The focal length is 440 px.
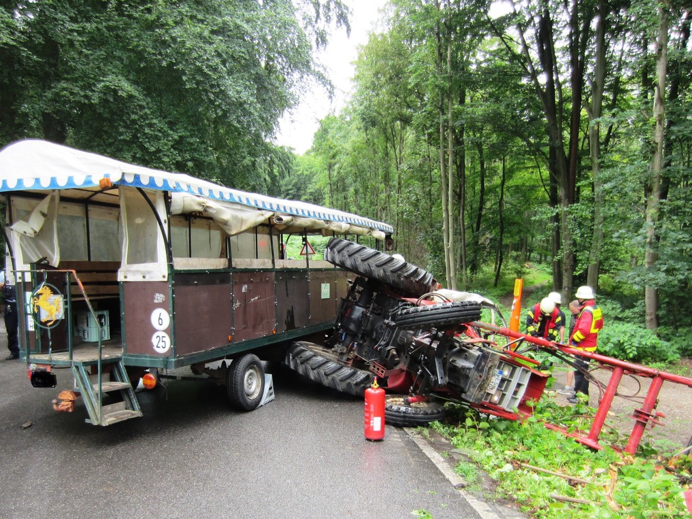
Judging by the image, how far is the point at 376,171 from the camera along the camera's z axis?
27850mm

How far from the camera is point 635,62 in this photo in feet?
36.5

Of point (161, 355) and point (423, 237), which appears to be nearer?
point (161, 355)

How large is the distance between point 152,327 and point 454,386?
3.51 meters

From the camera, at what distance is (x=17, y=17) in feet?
36.8

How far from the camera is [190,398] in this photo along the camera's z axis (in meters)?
6.47

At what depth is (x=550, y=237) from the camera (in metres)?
19.1

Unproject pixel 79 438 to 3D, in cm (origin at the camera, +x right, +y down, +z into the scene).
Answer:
(-295, 198, 486)

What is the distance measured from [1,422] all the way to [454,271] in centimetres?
1484

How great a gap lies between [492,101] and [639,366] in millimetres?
13863

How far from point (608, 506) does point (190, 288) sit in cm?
437

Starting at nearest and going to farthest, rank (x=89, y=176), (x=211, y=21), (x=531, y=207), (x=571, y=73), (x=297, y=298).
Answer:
(x=89, y=176) < (x=297, y=298) < (x=211, y=21) < (x=571, y=73) < (x=531, y=207)

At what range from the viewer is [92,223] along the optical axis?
624 cm

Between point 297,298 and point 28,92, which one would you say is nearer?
point 297,298

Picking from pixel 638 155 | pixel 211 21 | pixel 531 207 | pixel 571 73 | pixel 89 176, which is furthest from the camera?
pixel 531 207

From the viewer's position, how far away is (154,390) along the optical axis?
267 inches

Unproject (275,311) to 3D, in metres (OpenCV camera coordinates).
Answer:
(-1.09, 0.80, 6.78)

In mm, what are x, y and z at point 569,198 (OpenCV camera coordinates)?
(7876, -2137, 15676)

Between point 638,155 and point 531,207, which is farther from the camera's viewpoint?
point 531,207

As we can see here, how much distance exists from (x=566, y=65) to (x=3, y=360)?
19.3 meters

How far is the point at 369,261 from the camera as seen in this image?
20.9 ft

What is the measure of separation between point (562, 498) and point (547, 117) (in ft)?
49.6

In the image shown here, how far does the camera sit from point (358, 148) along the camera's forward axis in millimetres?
27666
